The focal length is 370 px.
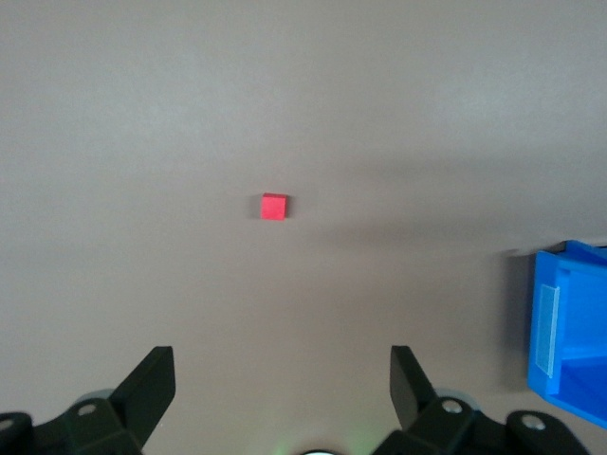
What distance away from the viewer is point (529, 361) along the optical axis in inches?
24.52

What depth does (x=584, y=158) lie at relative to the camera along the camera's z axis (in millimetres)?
557

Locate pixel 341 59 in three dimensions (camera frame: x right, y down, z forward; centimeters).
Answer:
(5.1, -24.7, 52.5)

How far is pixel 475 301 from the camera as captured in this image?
0.611m

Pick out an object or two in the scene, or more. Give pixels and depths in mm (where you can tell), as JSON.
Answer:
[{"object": "red cube", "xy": [274, 205], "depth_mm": 548}, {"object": "blue bin", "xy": [569, 332]}]

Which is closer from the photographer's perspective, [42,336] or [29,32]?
[29,32]

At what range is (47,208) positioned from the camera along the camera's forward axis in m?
0.578

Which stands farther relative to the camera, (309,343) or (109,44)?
(309,343)

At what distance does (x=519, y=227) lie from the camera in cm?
58.1

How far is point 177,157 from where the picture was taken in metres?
0.559

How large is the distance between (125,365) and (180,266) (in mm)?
215

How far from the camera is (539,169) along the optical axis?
22.04 inches

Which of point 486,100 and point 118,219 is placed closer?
point 486,100

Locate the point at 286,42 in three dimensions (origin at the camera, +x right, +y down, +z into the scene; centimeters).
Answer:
(-2.8, -27.0, 52.0)

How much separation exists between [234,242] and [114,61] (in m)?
0.316

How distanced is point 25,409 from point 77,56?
62.0 cm

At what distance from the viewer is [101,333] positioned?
0.628 meters

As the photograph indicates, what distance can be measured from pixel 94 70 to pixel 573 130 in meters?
0.715
